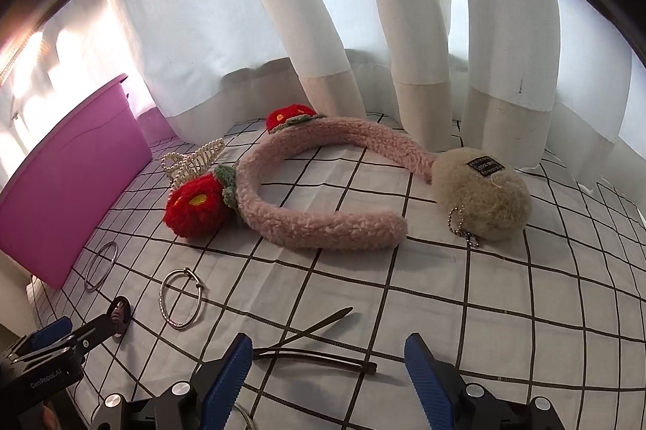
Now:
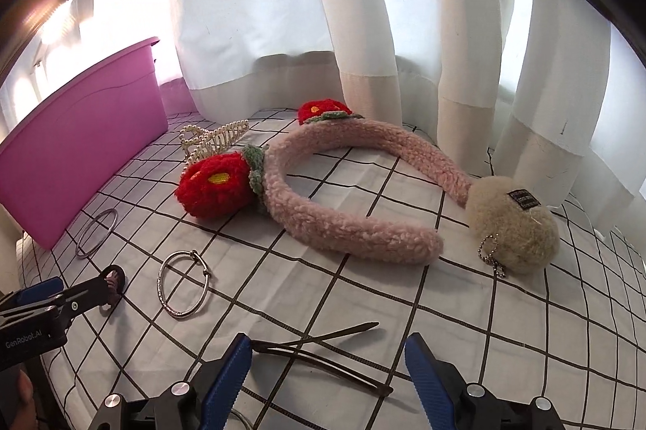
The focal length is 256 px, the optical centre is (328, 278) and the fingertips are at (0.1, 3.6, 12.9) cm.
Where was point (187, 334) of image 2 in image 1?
[188, 341]
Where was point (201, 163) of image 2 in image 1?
[181, 189]
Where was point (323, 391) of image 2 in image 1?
[308, 376]
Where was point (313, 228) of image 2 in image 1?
[282, 231]
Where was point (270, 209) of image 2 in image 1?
[245, 220]
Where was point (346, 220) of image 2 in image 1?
[310, 218]
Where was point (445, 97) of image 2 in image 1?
[399, 81]
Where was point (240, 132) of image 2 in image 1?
[217, 151]
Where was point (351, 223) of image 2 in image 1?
[314, 220]
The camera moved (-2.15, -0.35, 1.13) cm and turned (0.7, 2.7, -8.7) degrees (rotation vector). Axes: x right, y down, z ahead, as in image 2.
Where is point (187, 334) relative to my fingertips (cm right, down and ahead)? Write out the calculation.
In image 1: (188, 341)
Lens distortion: too large to triangulate
Depth by eye ≈ 12.7 cm
Right of the camera ≈ -8.0 cm
Down from the camera ≈ 3.2 cm
Offset = (right, down, depth) - fingertips = (-8.0, 3.2, 12.7) - (0.1, 3.6, 12.9) = (-8.1, -0.4, -0.2) cm
Between the fingers? no
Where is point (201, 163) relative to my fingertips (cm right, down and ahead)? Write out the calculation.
In image 1: (181, 189)
Lens distortion: too large to triangulate
Depth by eye ≈ 15.8 cm
Right of the camera ≈ -9.4 cm
Down from the camera ≈ -8.5 cm
Offset = (right, down, depth) - fingertips = (-9.4, -8.5, 15.8) - (0.1, 3.6, 12.9) = (-9.5, -12.1, 2.9) cm
Between the fingers? no
